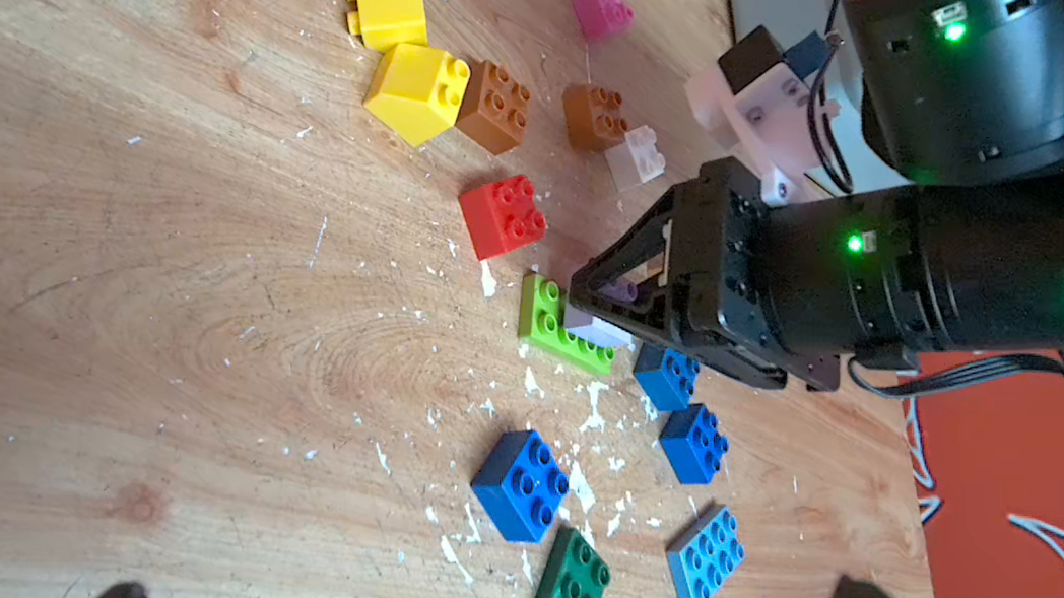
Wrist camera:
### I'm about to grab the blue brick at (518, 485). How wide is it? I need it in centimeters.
3.7 cm.

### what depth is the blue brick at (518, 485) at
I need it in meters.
0.290 m.

